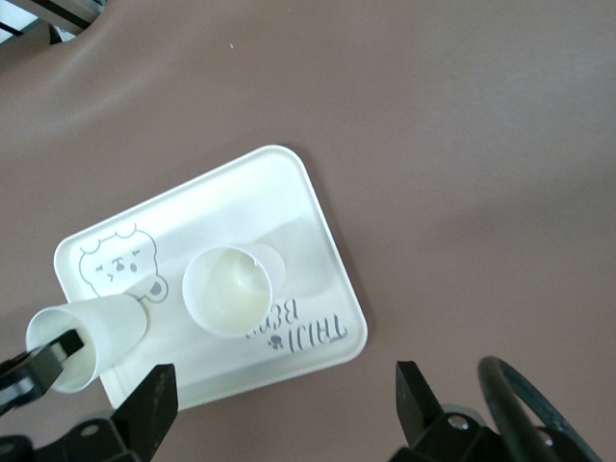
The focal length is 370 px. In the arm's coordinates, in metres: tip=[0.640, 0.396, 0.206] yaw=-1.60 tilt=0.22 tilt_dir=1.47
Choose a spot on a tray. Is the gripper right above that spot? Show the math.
Tray: at (257, 197)
Where the gripper would land: (342, 275)
Gap right in the image ≈ -0.085 m
Gap up in the image ≈ 0.074 m
Image right, in the arm's axes = (cos(yaw), sin(yaw)) = (cos(-1.60), sin(-1.60)) = (-0.029, -1.000)
Image up, in the arm's axes = (-sin(yaw), cos(yaw)) = (1.000, -0.029)
Move = gap right × image right + gap up × image up = -0.085 × (-0.029, -1.000) + 0.074 × (1.000, -0.029) = (0.076, 0.083) m
Goal = tip + move = (0.640, 0.396) + (0.076, 0.083) = (0.716, 0.479) m
Length of the move = √(0.076² + 0.083²) = 0.113 m
Lined up (within 0.02 m)? 0.113 ≥ 0.02, so no
